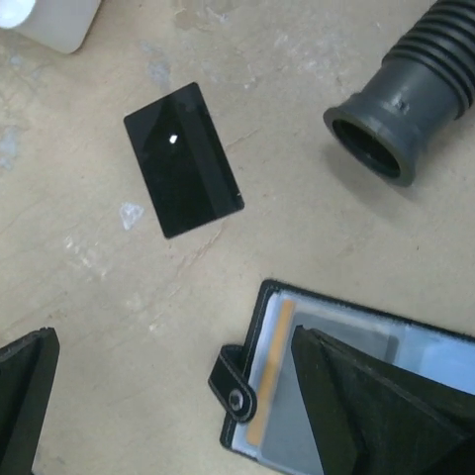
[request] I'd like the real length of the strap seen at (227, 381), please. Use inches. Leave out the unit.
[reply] 1.6
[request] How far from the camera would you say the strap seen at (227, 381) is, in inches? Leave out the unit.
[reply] 9.0
